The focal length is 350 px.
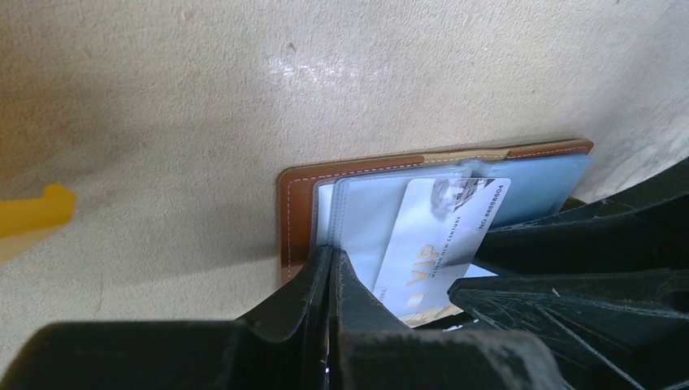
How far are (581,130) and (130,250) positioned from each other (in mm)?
207

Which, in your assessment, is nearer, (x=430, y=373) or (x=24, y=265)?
(x=430, y=373)

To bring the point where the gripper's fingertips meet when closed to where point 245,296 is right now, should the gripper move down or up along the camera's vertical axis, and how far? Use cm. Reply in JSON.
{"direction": "down", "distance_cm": 1.9}

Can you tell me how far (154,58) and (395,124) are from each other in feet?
0.25

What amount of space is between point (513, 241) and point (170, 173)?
0.15 m

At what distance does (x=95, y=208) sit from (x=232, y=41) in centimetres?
6.5

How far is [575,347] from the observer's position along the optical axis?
146 millimetres

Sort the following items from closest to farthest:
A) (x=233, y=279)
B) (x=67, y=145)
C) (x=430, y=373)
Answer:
(x=430, y=373), (x=67, y=145), (x=233, y=279)

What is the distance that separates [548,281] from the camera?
14.3 cm

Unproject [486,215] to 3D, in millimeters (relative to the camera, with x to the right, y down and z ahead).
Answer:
(64, 8, 164)

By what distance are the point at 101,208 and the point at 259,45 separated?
0.07 meters

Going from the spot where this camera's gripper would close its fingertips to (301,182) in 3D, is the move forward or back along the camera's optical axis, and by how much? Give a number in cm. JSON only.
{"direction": "back", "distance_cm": 2.4}

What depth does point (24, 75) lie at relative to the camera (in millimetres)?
79

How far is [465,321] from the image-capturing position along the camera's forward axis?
0.865 ft

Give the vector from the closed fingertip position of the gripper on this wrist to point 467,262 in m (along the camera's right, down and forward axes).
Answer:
(0.069, 0.009, 0.033)

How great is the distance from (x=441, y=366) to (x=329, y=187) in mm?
101

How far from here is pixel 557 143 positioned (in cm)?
16.8

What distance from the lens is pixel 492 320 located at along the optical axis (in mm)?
160

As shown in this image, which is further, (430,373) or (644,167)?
(644,167)

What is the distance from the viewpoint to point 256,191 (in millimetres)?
122

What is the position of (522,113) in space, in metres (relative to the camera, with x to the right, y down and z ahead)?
(0.075, -0.037, 0.150)

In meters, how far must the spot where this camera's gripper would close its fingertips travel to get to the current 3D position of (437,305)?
0.08

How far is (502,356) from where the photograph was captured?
0.03 meters

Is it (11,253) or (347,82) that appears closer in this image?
(11,253)

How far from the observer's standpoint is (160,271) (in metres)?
0.13

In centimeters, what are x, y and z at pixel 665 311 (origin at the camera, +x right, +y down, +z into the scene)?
(11.0, 3.9, 12.0)

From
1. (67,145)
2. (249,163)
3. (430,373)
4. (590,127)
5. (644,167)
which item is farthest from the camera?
(644,167)
